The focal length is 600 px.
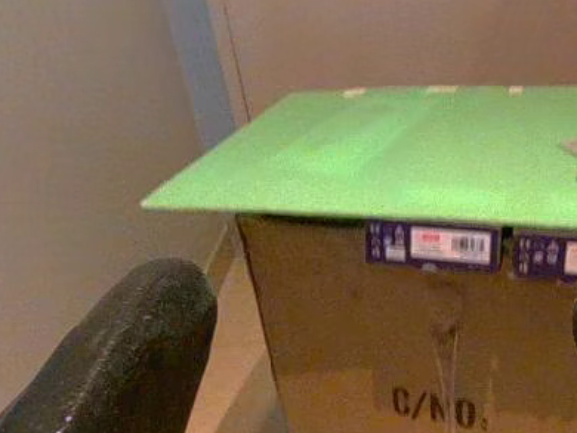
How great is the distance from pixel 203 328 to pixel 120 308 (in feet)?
0.057

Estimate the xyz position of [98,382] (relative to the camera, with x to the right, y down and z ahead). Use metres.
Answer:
(-0.021, 0.018, 0.067)

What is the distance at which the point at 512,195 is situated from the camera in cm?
54.2

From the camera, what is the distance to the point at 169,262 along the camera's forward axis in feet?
0.316

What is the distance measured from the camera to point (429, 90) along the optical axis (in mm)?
911

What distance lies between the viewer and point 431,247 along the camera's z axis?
0.539 metres

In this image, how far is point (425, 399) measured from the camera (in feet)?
2.301

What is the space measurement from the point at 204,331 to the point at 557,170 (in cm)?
56.1

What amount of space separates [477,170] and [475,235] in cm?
10.6

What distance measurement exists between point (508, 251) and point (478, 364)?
0.177 m

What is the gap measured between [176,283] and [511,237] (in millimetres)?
482

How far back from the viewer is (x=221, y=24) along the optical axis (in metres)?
1.338

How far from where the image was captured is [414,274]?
62.2 centimetres

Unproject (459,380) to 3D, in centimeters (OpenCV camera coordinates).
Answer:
(19.5, 19.0, 65.9)

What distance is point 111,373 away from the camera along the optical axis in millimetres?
69

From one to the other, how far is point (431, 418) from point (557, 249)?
31.9 cm

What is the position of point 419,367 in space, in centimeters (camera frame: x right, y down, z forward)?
(15.2, 17.7, 67.7)

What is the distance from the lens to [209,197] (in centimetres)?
64.5
